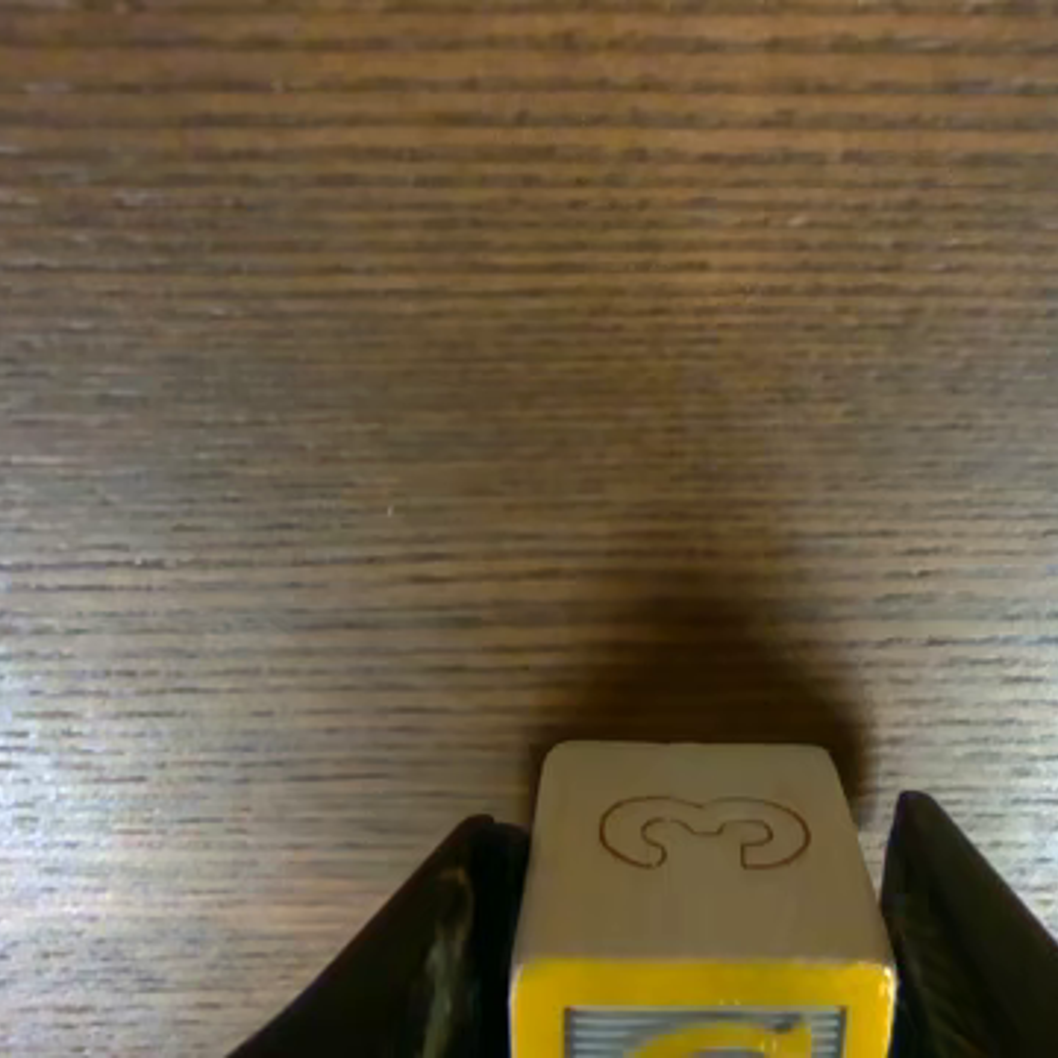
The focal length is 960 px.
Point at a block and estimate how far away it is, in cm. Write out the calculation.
Location: (700, 950)
Opposite edges: (524, 900), (874, 900)
Size in the image = 874 − 524 = 350 px
Actual size ≈ 2.9 cm
Depth = focal length × actual size ÷ size in the image = 960 × 2.9 ÷ 350 = 8.0 cm
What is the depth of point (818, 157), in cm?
8.1
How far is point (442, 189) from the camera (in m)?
0.081
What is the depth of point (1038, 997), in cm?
6.5
